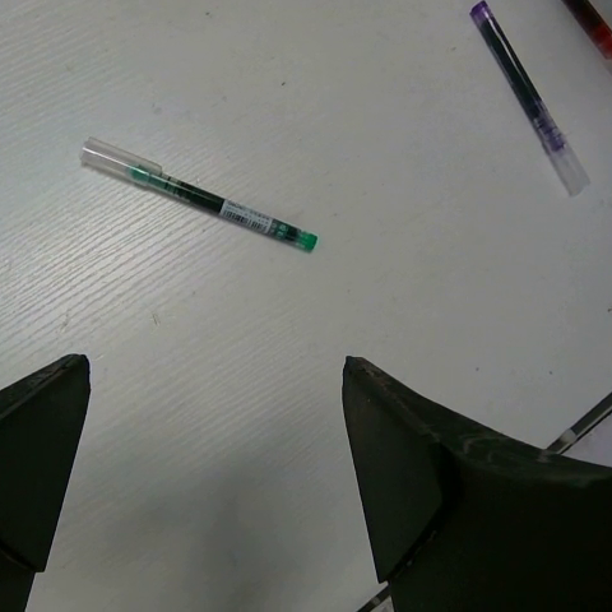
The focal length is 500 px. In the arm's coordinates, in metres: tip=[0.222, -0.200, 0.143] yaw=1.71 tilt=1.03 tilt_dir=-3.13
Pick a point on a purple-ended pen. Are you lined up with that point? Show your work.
Purple-ended pen: at (528, 96)
Spot straight below the gripper: (175, 372)
Offset right in the image ≈ 0.230 m
Offset up in the image ≈ 0.184 m
Image right, in the arm's axes = (cos(yaw), sin(yaw)) = (cos(1.71), sin(1.71)) = (-0.139, 0.990)
Image up, in the arm's axes = (-sin(yaw), cos(yaw)) = (-0.990, -0.139)
Move = offset right × image right + offset up × image up = 0.230 × (-0.139, 0.990) + 0.184 × (-0.990, -0.139) = (-0.214, 0.202) m
Target = tip + move = (0.222, -0.200) + (-0.214, 0.202) = (0.008, 0.002) m
Length of the move = √((-0.214)² + 0.202²) = 0.294 m
Lined up (within 0.02 m)? 0.294 ≥ 0.02, so no
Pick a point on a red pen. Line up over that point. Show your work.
Red pen: at (604, 32)
Spot straight below the gripper: (175, 372)
Offset right in the image ≈ 0.293 m
Offset up in the image ≈ 0.237 m
Image right, in the arm's axes = (cos(yaw), sin(yaw)) = (cos(1.71), sin(1.71)) = (-0.139, 0.990)
Image up, in the arm's axes = (-sin(yaw), cos(yaw)) = (-0.990, -0.139)
Move = offset right × image right + offset up × image up = 0.293 × (-0.139, 0.990) + 0.237 × (-0.990, -0.139) = (-0.275, 0.257) m
Target = tip + move = (0.222, -0.200) + (-0.275, 0.257) = (-0.053, 0.057) m
Length of the move = √((-0.275)² + 0.257²) = 0.376 m
Lined up before the move (within 0.02 m)? 0.376 ≥ 0.02, so no
